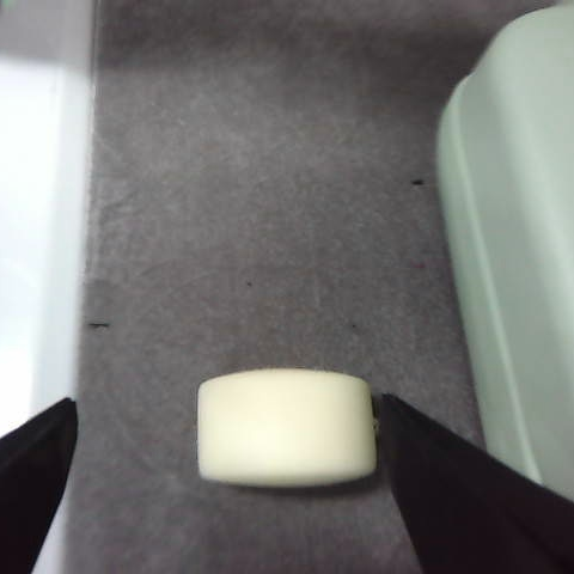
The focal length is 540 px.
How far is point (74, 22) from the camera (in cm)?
28.1
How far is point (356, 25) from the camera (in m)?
0.278
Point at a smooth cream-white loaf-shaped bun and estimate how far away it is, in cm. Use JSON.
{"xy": [285, 426], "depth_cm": 17.5}
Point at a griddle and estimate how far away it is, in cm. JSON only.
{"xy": [536, 239], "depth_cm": 14.7}
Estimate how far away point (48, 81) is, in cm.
26.8
